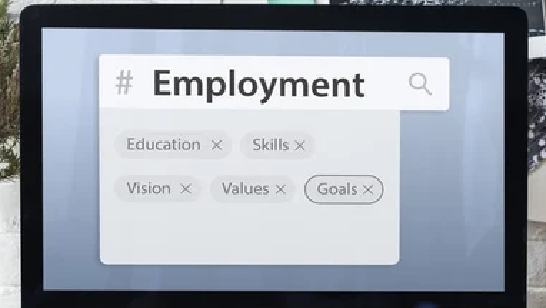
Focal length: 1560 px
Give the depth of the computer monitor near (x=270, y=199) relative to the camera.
The depth is 1.61 m.
